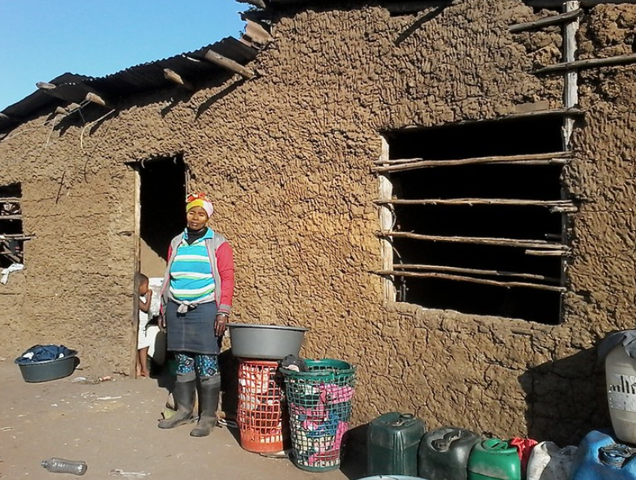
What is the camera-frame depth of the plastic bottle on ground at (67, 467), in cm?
425.4
